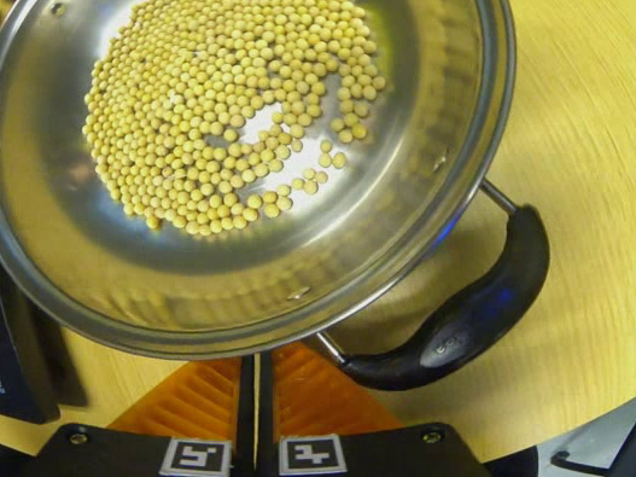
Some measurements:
How far does the camera sit from the surface at 535,50 (m)? 0.158 meters
Need the farther of the surface at 95,45 and the surface at 566,306 from the camera. the surface at 95,45
Please tell me the depth of the surface at 575,99 as seen from the camera. Answer in m. 0.154 meters
What's the 3D distance the surface at 216,129 to the surface at 566,306 (m)? 0.198 meters
